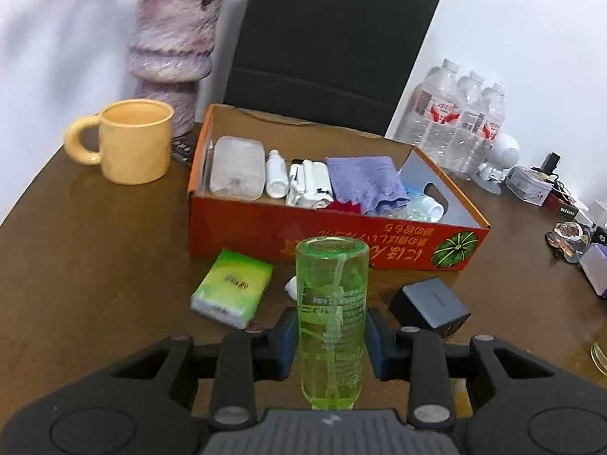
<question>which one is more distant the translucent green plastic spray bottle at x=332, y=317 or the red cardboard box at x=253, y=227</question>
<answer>the red cardboard box</answer>
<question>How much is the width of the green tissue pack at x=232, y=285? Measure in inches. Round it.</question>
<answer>2 in</answer>
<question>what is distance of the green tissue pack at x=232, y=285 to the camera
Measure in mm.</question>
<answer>264 mm</answer>
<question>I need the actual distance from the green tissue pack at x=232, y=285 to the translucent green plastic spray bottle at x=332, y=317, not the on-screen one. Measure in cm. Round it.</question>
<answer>16 cm</answer>
